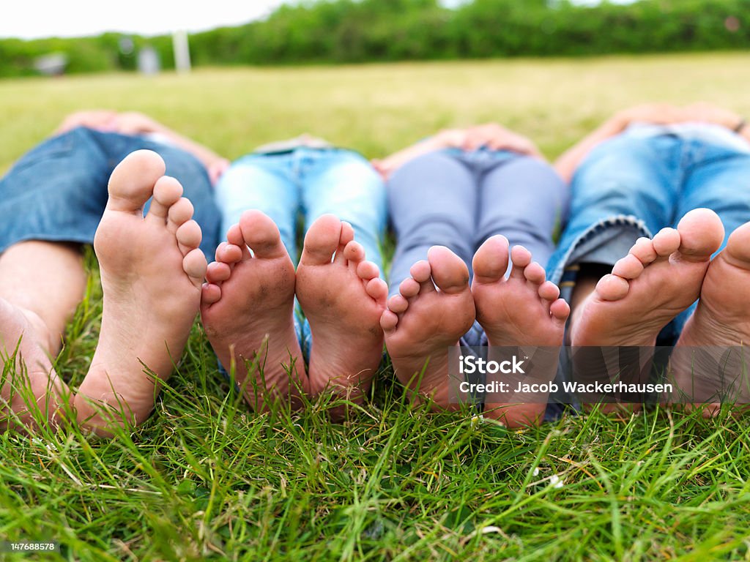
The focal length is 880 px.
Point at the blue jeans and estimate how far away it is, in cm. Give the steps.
Location: (307, 197)
Opposite edges: (220, 180), (385, 213)
Size in the image = sqrt((385 - 220)**2 + (213 - 180)**2) = 168 px
Actual size ~ 31.0 cm
Depth = focal length * actual size / size in the image = 880 * 31.0 / 168 = 162.4 cm
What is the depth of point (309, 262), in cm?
116.2
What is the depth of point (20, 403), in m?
1.143
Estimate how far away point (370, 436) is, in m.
1.157
